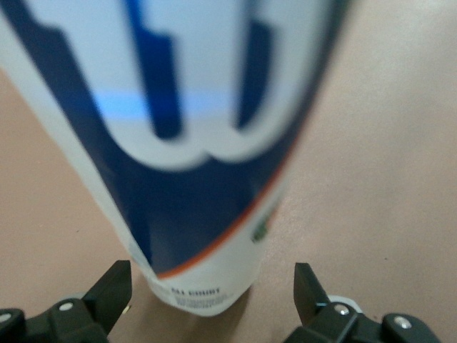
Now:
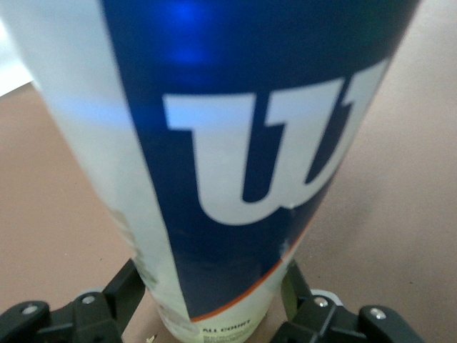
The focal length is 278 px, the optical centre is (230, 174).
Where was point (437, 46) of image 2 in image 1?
[429, 29]
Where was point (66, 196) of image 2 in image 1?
[42, 168]
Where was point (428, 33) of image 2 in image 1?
[421, 15]
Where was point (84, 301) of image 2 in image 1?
on the gripper
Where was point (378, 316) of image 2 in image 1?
on the gripper
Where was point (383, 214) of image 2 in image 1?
[364, 192]
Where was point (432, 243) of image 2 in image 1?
[409, 221]
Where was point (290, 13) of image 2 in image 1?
out of view
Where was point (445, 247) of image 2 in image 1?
[422, 226]
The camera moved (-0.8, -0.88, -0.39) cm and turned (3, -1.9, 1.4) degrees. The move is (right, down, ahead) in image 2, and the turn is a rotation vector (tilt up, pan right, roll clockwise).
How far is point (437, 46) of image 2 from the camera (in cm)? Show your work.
In image 1: (429, 29)
Lens distortion: small
Corrected for the turn = (429, 29) rotated by (-3, 1.9, -1.4) degrees = (434, 39)
Disparity in y = 39 - 46 = -7 px, too small to triangulate
Estimated depth ~ 43.8 cm
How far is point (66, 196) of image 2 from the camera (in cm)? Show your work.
In image 1: (42, 168)
Lens distortion: small
Corrected for the turn = (42, 168) rotated by (-3, 1.9, -1.4) degrees = (55, 187)
Disparity in x = 55 - 66 = -11 px
Pixels from centre = 55 - 230 = -175 px
Depth = (focal length * move right - pixels from centre * move ahead) / disparity = (278 * (-0.8) - (-175) * (-0.39)) / (-11) = (-222.4 - 68.25) / (-11) = -290.65 / (-11) = 26.4 cm
